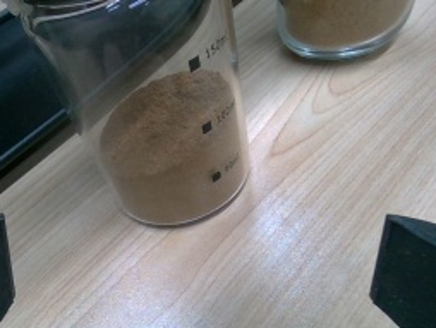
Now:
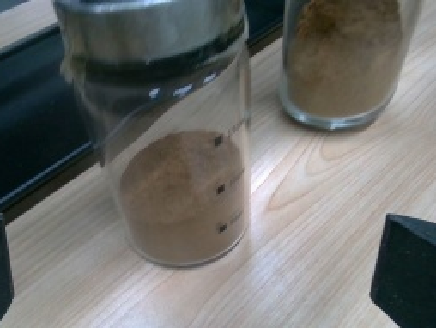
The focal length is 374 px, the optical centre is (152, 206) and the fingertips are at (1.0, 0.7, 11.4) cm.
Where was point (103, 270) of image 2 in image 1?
[92, 238]
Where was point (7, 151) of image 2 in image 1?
out of view
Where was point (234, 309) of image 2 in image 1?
[237, 267]
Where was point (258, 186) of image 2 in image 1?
[258, 131]
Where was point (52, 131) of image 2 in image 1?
[33, 99]
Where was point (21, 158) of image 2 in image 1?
[2, 131]
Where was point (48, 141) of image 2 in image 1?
[29, 110]
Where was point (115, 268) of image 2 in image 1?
[105, 235]
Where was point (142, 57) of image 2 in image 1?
out of view
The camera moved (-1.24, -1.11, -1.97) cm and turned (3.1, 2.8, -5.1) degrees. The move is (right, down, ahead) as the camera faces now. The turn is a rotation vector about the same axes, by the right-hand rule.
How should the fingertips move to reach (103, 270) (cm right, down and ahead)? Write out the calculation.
Same point in image 1: (92, 238)
Lens distortion: small
Corrected for the turn = (92, 238) rotated by (-3.1, -2.8, 5.1) degrees = (69, 252)
Disparity in x = 69 - 103 = -34 px
Pixels from centre = 69 - 152 = -83 px
Depth = (focal length × move right - pixels from centre × move ahead) / disparity = (374 × (-1.24) - (-83) × (-1.97)) / (-34) = (-463.76 - 163.51) / (-34) = -627.27 / (-34) = 18.4 cm
Right of the camera = (x - centre x) × depth / focal length = (103 - 152) × 18.4 / 374 = -2.4 cm
Down from the camera = (y - centre y) × depth / focal length = (270 - 206) × 18.4 / 374 = 3.1 cm
Offset = (right, down, depth) - fingertips = (-2.4, 3.1, 18.4) - (1.0, 0.7, 11.4) = (-3.4, 2.4, 7.0) cm
Between the fingers? no
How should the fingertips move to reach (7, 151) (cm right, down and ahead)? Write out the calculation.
Same point in image 1: out of view, so can't triangulate
Depth ≈ 25.3 cm
Right of the camera = (x - centre x) × depth / focal length = (7 - 152) × 25.3 / 374 = -9.8 cm
Down from the camera = (y - centre y) × depth / focal length = (151 - 206) × 25.3 / 374 = -3.7 cm
Offset = (right, down, depth) - fingertips = (-9.8, -3.7, 25.3) - (1.0, 0.7, 11.4) = (-10.8, -4.4, 13.9) cm
Between the fingers? no
